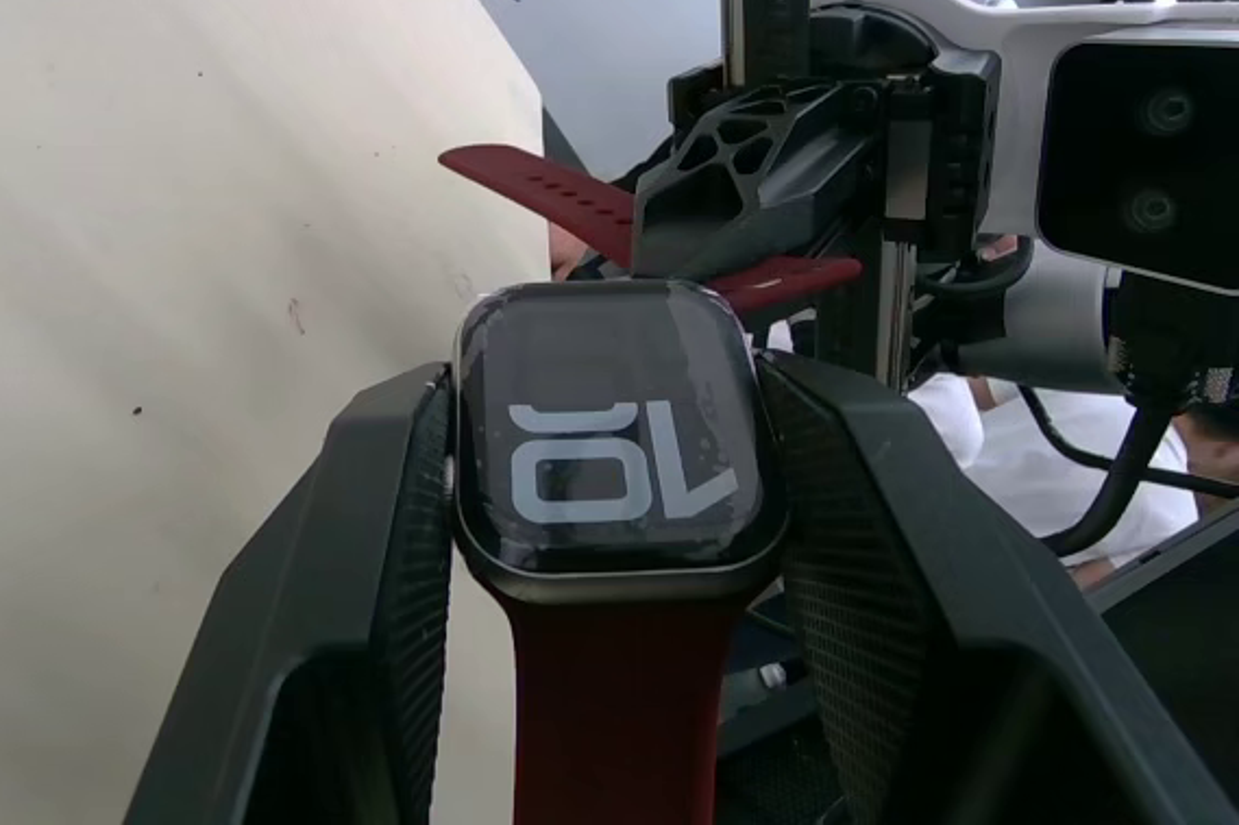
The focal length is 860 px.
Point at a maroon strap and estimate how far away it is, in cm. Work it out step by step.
Pixel: (617, 682)
Endpoints: (517, 713), (717, 713)
Size in pixels = 717 - 517 = 200 px
Physical size ~ 2.0 cm
Depth = focal length * physical size / size in pixels = 860 * 2.0 / 200 = 8.6 cm
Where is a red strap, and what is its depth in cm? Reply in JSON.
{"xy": [565, 194], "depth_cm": 15.5}
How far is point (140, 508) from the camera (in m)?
0.14
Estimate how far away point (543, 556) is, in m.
0.08
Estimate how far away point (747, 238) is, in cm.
11.8
